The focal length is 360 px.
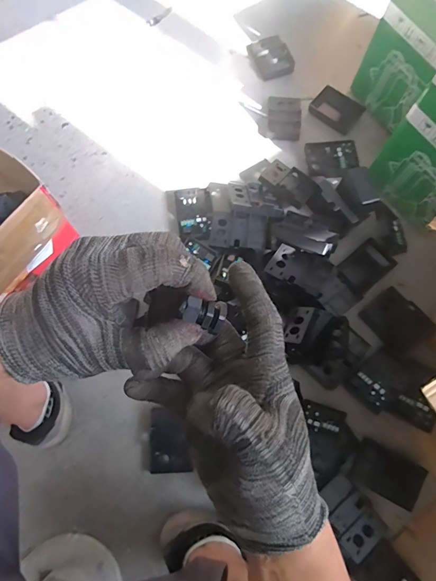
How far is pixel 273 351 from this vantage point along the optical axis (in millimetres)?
239

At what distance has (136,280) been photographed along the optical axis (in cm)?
19.9

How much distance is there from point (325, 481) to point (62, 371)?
23.57 inches

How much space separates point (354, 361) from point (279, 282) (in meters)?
0.223

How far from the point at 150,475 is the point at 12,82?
1045 millimetres

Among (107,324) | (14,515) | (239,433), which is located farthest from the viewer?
(14,515)

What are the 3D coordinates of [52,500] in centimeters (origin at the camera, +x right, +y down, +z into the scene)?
(-31.6, 40.1, 68.4)

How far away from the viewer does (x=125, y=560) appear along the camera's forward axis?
2.172 ft

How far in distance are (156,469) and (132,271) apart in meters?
0.622

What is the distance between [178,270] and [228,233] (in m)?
0.602

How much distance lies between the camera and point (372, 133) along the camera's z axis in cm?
91.8

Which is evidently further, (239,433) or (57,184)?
(57,184)

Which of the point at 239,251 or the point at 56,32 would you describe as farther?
the point at 56,32

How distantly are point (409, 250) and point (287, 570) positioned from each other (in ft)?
2.659

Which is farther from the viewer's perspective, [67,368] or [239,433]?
[67,368]

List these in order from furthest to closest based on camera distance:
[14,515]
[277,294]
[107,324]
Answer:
[277,294] → [14,515] → [107,324]

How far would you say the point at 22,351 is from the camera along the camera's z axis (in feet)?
0.700

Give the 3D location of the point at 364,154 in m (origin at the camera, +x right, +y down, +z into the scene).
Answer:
(0.371, -0.344, 0.907)

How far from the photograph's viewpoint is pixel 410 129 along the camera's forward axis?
2.318 ft

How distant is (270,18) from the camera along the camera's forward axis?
96.2 cm

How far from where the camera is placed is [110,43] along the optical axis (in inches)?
38.82

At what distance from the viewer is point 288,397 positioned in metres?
0.224

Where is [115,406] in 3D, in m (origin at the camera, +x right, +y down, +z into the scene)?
(-0.213, 0.240, 0.739)
